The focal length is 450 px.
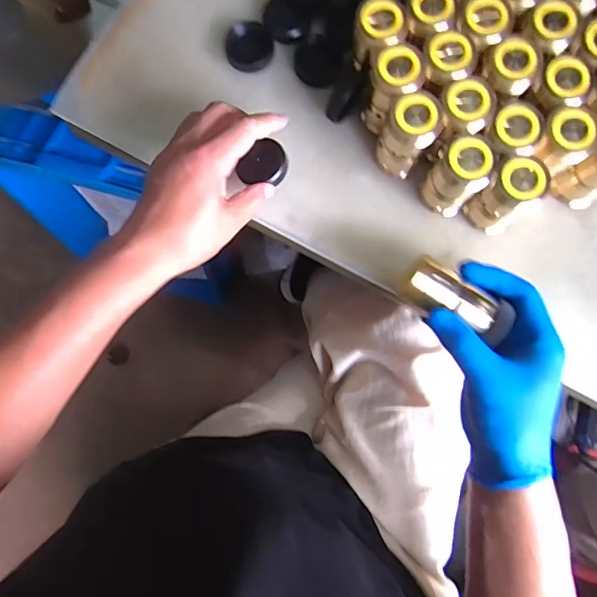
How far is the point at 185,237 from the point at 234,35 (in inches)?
8.38

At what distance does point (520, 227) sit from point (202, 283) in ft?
2.730

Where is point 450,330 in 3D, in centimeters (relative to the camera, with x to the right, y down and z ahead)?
(10.8, 2.3, 31.9)

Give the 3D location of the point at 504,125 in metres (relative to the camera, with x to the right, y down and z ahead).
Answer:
(0.153, -0.129, 0.333)

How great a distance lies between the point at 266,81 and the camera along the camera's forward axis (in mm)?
414

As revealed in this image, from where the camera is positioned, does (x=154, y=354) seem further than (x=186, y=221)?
Yes

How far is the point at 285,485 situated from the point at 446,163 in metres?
0.309

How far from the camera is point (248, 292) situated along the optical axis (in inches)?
43.69

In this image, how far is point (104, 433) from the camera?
43.69 inches

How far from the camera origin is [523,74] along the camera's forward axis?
339 mm

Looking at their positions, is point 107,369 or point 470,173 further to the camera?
point 107,369

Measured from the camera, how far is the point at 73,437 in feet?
3.572

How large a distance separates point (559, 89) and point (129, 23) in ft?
1.238

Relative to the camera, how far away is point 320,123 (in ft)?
1.353

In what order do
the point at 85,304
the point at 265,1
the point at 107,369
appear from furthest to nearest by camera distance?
the point at 107,369 → the point at 265,1 → the point at 85,304

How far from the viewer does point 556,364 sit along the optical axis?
12.28 inches

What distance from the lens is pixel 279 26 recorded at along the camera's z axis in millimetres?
413

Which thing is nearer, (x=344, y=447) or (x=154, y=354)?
(x=344, y=447)

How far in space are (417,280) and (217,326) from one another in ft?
2.829

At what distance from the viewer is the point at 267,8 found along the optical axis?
41.0 cm

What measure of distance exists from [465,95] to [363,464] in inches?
13.18

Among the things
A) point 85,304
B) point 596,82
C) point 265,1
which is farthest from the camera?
point 265,1

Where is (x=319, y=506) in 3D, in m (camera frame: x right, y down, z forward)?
(0.019, 0.188, 0.405)
